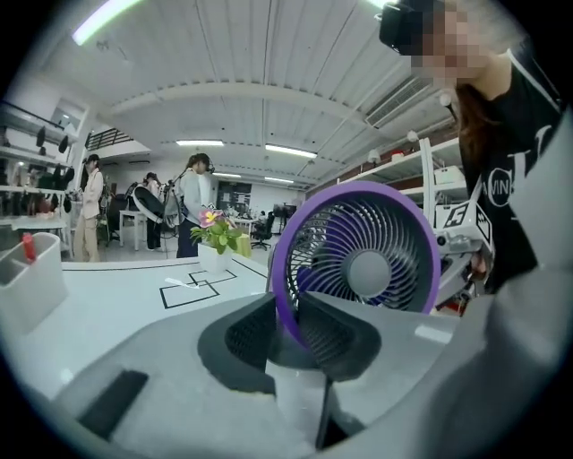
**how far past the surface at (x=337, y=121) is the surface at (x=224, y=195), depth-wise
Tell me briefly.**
Close to 2.85 m.

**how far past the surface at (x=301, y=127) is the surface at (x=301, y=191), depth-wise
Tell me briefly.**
Close to 2.70 m.

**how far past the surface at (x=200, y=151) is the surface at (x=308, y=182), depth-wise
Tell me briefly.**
Close to 1.47 m.

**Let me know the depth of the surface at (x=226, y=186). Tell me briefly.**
The depth is 4.96 m.

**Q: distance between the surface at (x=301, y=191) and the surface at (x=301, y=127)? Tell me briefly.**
I'd say 2.80 m.

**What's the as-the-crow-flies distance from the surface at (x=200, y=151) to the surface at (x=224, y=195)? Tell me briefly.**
My estimate is 1.86 m.

